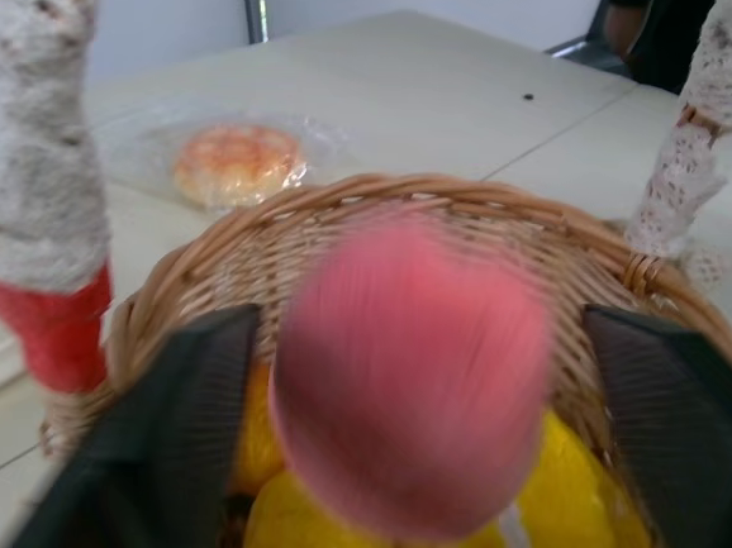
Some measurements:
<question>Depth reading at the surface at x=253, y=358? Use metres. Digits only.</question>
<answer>0.104</answer>
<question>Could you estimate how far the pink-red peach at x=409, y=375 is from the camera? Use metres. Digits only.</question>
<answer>0.086</answer>
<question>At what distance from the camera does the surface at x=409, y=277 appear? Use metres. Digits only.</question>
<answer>0.090</answer>
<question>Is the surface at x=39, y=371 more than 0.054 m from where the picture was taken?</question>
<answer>Yes</answer>
